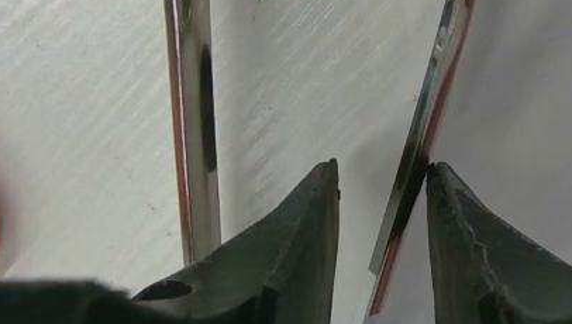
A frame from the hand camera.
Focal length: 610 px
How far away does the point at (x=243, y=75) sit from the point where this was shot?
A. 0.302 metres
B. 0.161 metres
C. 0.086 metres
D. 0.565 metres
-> B.
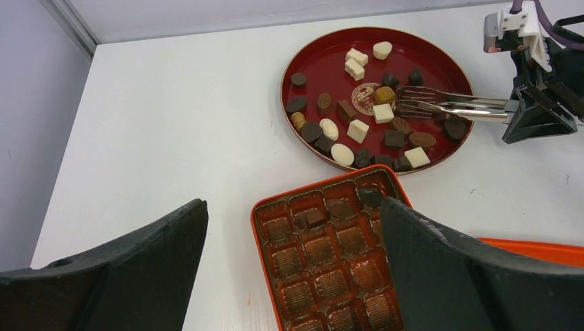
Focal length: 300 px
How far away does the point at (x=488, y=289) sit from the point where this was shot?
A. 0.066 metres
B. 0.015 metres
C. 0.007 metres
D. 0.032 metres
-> A.
